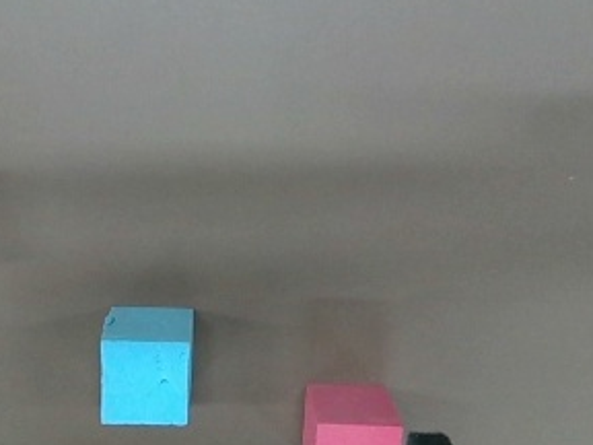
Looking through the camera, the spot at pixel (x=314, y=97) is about 55 cm away.
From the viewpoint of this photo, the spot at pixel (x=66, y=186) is 54 cm away.
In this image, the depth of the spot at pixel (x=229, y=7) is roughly 52 cm.
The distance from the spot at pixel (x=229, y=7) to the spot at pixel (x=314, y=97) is 8 cm.
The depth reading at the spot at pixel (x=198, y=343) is 59 cm.
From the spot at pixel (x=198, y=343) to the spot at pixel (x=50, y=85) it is 21 cm.
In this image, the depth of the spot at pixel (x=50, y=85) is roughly 52 cm.
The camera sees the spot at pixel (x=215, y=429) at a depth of 61 cm.
